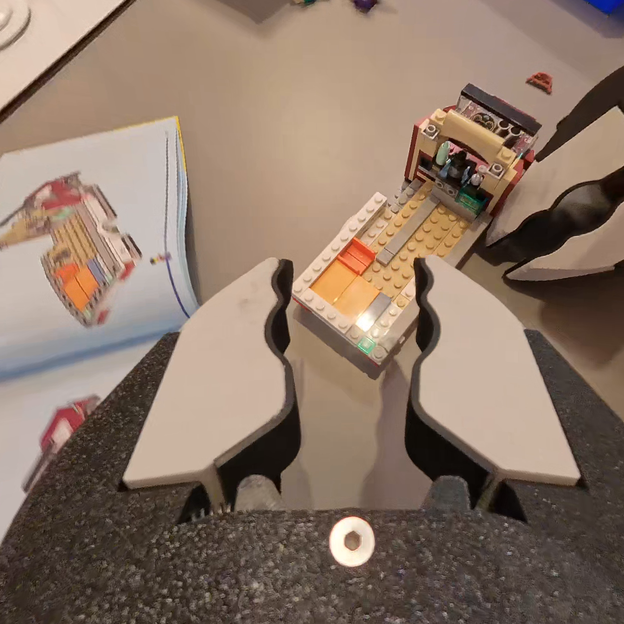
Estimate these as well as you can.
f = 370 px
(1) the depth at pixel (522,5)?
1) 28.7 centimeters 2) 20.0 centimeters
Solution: 1)
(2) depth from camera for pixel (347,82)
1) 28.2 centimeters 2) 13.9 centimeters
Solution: 1)
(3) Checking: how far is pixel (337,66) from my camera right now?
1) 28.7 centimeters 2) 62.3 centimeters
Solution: 1)
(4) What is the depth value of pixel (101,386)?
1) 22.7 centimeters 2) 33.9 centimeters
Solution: 1)
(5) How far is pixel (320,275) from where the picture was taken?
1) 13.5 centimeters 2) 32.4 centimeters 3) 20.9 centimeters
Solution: 3)
